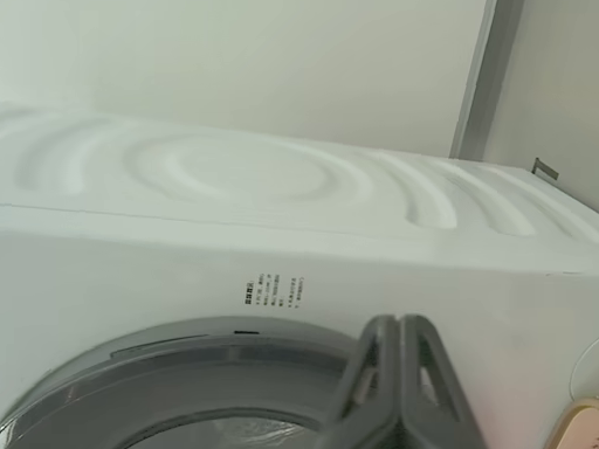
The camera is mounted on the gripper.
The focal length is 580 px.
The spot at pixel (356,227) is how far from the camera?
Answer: 22.2 inches
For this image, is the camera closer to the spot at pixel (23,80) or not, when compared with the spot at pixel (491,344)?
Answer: no
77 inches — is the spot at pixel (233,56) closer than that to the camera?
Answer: yes
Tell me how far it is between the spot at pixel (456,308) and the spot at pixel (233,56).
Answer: 29.0 inches
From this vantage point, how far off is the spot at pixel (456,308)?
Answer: 19.5 inches
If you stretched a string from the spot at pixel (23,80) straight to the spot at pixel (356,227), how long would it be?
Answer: 30.6 inches
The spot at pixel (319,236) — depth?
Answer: 20.7 inches
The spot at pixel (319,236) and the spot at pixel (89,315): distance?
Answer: 8.2 inches
